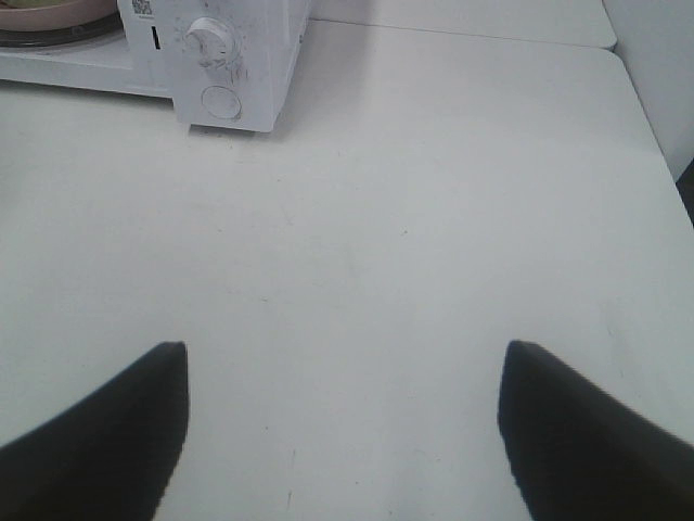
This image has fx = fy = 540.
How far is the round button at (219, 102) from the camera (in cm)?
49.7
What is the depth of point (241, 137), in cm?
53.6
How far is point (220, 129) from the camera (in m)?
0.541
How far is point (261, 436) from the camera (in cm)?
35.1
